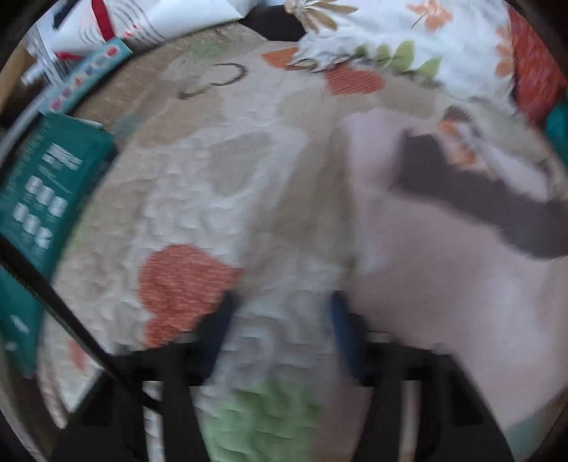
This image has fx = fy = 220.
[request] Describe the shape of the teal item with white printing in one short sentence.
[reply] It is flat and roughly rectangular.
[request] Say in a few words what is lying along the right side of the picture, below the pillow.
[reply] A pale cloth with a dark stripe
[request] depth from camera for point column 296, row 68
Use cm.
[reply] Approximately 22.9 cm.
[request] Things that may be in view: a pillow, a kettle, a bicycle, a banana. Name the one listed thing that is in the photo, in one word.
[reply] Pillow
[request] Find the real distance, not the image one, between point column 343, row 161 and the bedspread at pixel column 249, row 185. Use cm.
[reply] Approximately 7.7 cm.
